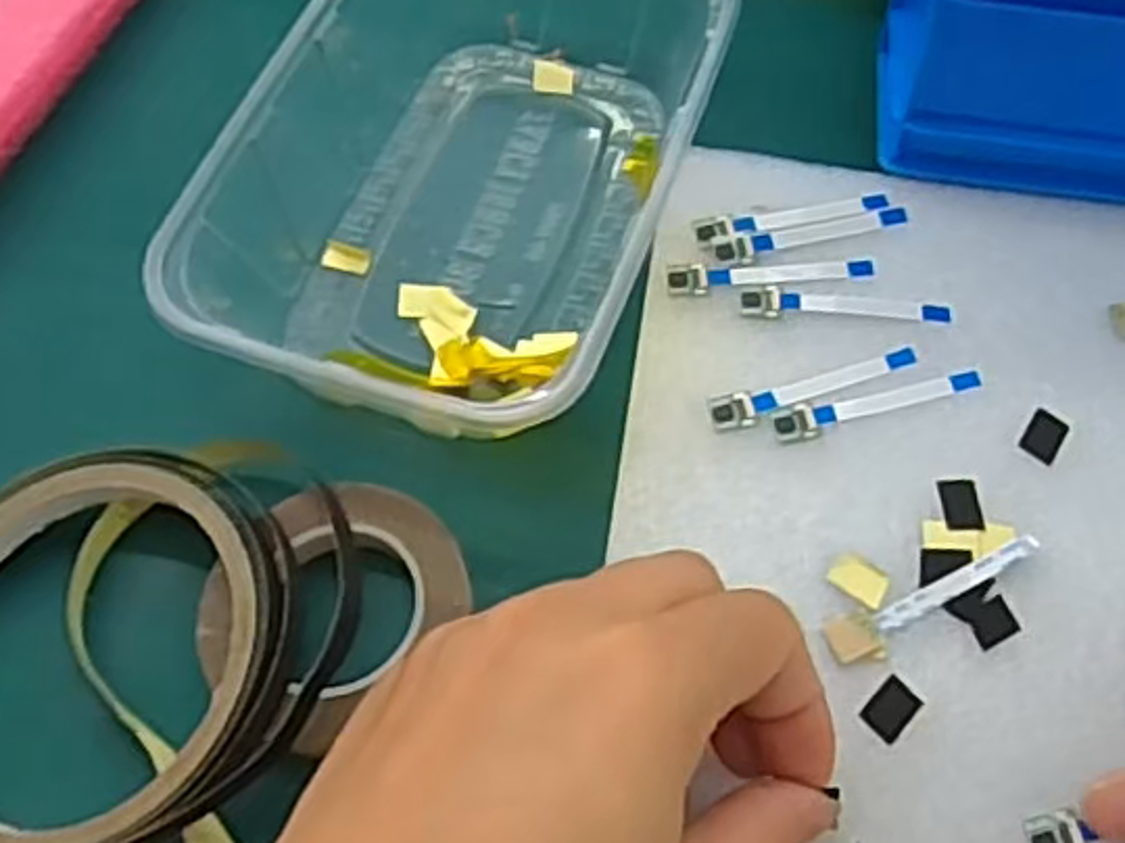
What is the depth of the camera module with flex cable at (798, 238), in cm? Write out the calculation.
Edge pixels: (711, 255), (908, 216)
True size ≈ 5.9 cm
Size in the image = √((908 − 711)² + (255 − 216)²) = 201 px
Focal length ≈ 1180 px
Distance from the camera = focal length × true size ÷ size in the image = 1180 × 5.9 ÷ 201 = 34.6 cm
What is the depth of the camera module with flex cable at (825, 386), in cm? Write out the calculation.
Edge pixels: (709, 418), (918, 361)
True size ≈ 5.9 cm
Size in the image = √((918 − 709)² + (418 − 361)²) = 217 px
Distance from the camera = focal length × true size ÷ size in the image = 1180 × 5.9 ÷ 217 = 32.1 cm
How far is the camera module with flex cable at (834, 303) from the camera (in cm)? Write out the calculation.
Edge pixels: (739, 301), (951, 310)
True size ≈ 6.0 cm
Size in the image = √((951 − 739)² + (310 − 301)²) = 212 px
Distance from the camera = focal length × true size ÷ size in the image = 1180 × 6.0 ÷ 212 = 33.4 cm
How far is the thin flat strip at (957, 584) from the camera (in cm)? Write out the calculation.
Edge pixels: (875, 627), (1037, 540)
True size ≈ 4.6 cm
Size in the image = √((1037 − 875)² + (627 − 540)²) = 184 px
Distance from the camera = focal length × true size ÷ size in the image = 1180 × 4.6 ÷ 184 = 29.5 cm
